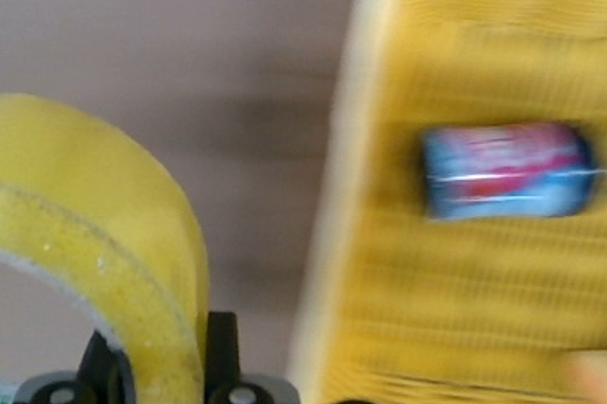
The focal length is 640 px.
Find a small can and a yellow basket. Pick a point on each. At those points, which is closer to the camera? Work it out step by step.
Small can: pixel (506, 169), depth ≈ 29.5 cm
Yellow basket: pixel (373, 215), depth ≈ 34.8 cm
Depths: 29.5 < 34.8
Answer: small can
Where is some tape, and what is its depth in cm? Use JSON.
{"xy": [13, 200], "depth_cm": 10.9}
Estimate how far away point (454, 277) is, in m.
0.359
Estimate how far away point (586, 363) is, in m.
0.357
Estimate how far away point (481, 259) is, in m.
0.355
